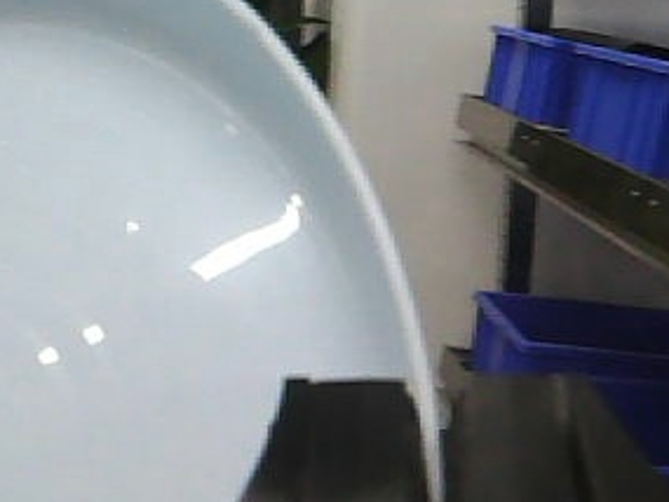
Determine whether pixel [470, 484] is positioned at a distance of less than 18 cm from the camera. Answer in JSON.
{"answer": true}
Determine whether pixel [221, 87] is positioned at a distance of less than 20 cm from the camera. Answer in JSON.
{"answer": true}
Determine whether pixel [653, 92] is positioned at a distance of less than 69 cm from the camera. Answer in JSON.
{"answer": false}
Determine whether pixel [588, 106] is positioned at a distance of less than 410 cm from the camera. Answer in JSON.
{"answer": true}
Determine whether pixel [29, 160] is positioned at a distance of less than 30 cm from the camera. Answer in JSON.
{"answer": true}
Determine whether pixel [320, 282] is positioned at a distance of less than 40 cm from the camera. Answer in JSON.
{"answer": true}
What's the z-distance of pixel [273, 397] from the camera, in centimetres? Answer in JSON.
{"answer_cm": 15.5}
